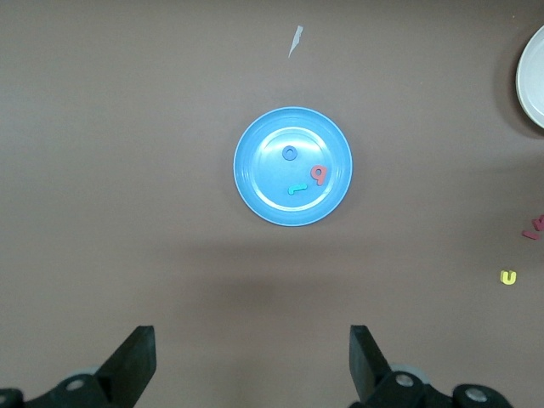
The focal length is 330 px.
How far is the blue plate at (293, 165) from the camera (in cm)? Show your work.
True size ~ 19.8 cm
Opposite edges: (293, 107), (293, 225)
Apparent size = 225 - 107 = 118 px
Distance from the camera = focal length * true size / apparent size = 330 * 19.8 / 118 = 55.4 cm
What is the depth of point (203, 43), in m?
0.550
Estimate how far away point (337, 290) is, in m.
0.599
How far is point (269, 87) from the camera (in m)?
0.558
